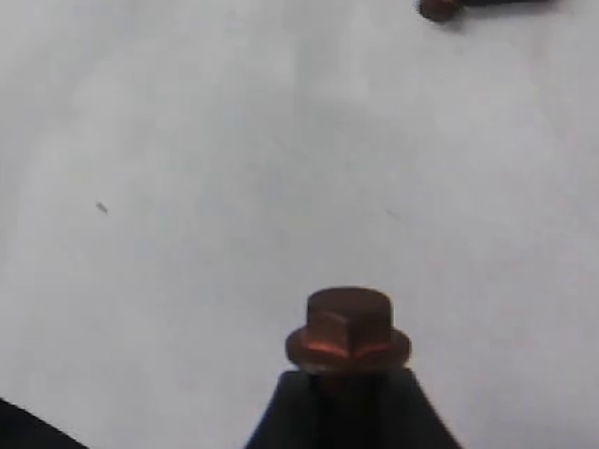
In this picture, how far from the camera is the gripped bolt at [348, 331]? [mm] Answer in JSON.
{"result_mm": 98}
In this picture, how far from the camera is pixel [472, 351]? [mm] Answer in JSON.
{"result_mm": 269}
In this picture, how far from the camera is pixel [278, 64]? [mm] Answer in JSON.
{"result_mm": 320}
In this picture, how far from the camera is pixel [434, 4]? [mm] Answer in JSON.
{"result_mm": 268}
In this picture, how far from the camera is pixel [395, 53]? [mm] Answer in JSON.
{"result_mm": 291}
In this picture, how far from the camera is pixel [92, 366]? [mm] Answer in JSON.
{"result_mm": 372}
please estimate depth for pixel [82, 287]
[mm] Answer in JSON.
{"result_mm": 378}
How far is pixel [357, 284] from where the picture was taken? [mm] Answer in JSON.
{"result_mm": 296}
